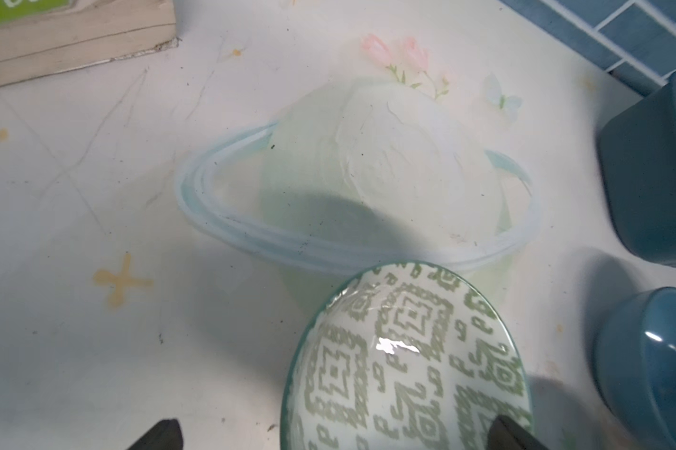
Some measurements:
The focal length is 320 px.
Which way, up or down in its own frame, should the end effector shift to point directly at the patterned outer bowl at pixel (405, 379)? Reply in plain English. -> In the gripper's frame, pointing straight at the patterned outer bowl at pixel (405, 379) requires the gripper to move down.
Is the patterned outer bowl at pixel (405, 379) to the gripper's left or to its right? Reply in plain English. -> Compared with the jaws, the patterned outer bowl at pixel (405, 379) is off to the right.
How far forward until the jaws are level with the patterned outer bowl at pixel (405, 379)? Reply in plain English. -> Along the tool axis, the patterned outer bowl at pixel (405, 379) sits beyond the tool tip by 0.059 m.
